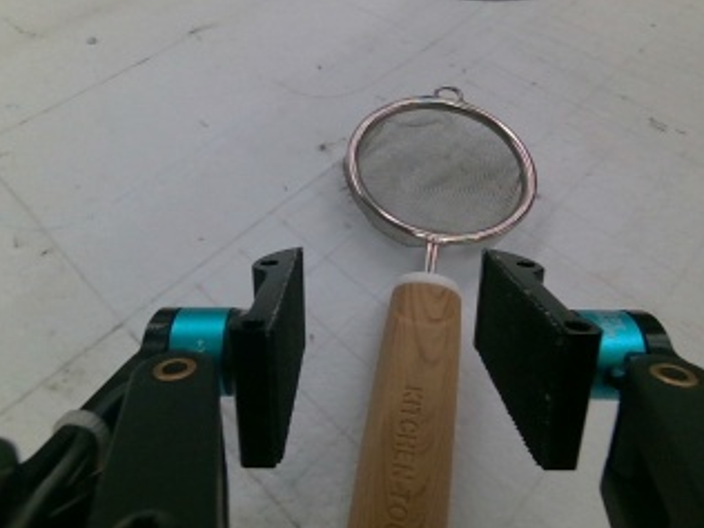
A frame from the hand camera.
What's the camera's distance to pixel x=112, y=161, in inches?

8.0 inches.

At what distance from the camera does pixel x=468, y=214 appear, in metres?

0.185 metres.

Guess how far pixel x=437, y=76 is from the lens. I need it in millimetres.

235 millimetres.

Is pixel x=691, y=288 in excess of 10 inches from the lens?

No.

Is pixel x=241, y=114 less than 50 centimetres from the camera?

Yes.

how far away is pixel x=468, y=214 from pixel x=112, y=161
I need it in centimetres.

15.0 centimetres.

